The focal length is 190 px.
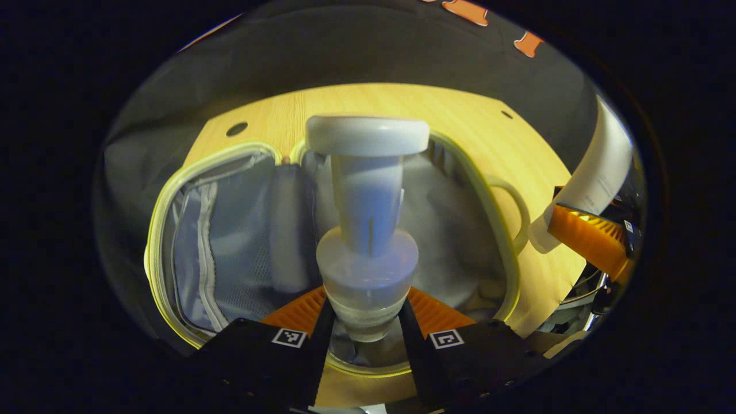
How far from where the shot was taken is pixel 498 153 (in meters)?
0.334

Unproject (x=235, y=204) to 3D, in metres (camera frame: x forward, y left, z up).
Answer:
(0.188, 0.165, 0.008)

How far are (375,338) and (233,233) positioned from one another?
0.199 meters

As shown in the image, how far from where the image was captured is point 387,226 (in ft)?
0.247

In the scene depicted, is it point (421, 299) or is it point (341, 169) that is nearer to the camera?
point (341, 169)

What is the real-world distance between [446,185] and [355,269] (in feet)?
0.669

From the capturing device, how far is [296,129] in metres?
0.307

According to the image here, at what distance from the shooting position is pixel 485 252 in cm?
18.3

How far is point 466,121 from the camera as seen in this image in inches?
14.37

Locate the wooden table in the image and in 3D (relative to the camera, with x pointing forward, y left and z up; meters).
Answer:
[460,126], at (0.347, -0.216, 0.222)

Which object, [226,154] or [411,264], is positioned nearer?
[411,264]

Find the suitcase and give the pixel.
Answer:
(172, 190)

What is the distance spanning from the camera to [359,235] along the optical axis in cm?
7.6

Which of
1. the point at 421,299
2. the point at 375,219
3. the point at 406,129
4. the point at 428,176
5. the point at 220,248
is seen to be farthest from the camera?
the point at 428,176

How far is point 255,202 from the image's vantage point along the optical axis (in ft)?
0.614

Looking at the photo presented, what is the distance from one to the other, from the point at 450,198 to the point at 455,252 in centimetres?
8.1

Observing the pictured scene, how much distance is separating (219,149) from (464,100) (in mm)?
701

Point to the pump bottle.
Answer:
(367,230)

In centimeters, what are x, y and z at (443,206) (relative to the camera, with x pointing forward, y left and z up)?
(22.5, -9.9, 0.7)

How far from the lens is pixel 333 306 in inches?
4.01
